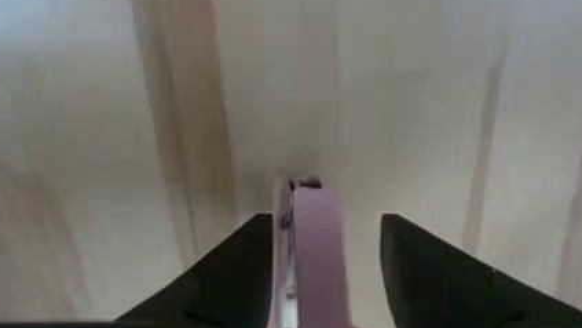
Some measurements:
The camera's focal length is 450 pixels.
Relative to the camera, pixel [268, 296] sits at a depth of 9.3 cm.
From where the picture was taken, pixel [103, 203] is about 10.3 cm away.
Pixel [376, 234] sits 12.6 cm from the camera.
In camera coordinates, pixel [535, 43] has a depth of 11.3 cm.
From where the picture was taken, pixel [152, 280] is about 11.5 cm away.
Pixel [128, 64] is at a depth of 9.2 cm.
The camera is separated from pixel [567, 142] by 12.8 cm.
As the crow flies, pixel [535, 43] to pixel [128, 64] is 9.9 cm.
